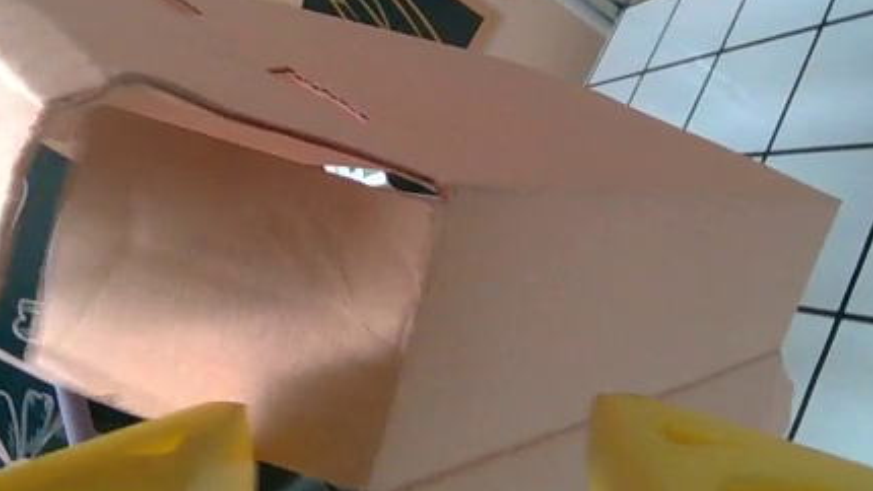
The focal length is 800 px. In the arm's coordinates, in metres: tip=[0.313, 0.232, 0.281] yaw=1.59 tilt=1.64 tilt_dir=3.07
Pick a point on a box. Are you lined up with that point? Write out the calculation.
Box: at (409, 339)
Spot straight below the gripper: (419, 440)
Error right in the image: about 0.011 m
Error up in the image: about -0.001 m
Image right, in the arm's axes = (cos(yaw), sin(yaw)) = (cos(1.59), sin(1.59)) = (-0.019, 1.000)
Image up, in the arm's axes = (-sin(yaw), cos(yaw)) = (-1.000, -0.019)
Move = error right * image right + error up * image up = 0.011 * (-0.019, 1.000) + (-0.001) * (-1.000, -0.019) = (0.001, 0.011) m
Goal = tip + move = (0.313, 0.232) + (0.001, 0.011) = (0.314, 0.243) m
Distance to move = sqrt(0.001^2 + 0.011^2) = 0.011 m
Lined up (within 0.02 m)? 0.011 < 0.02, so yes
